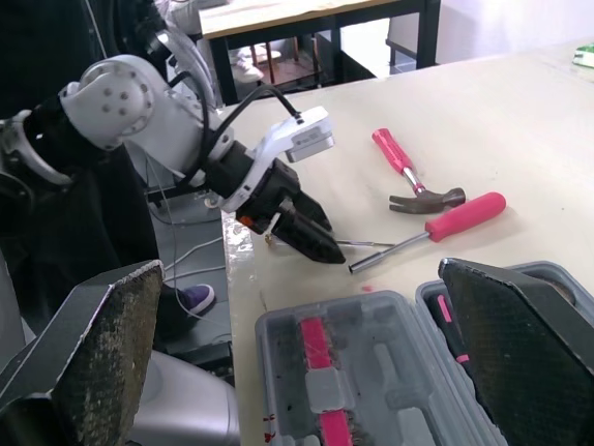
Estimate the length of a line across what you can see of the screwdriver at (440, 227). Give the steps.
Actual size ≈ 16.3 cm
Opposite edges: (348, 268), (504, 199)
Size in pixels = √((504 - 348)² + (268 - 199)²) = 171 px
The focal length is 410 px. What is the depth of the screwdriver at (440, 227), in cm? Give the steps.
Depth = focal length × actual size / size in pixels = 410 × 16.3 / 171 = 39.1 cm
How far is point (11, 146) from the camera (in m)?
0.303
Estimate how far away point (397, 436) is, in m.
0.246
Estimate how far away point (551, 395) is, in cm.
6.4
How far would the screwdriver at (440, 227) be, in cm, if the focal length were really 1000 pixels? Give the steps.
Depth = focal length × actual size / size in pixels = 1000 × 16.3 / 171 = 95.3 cm
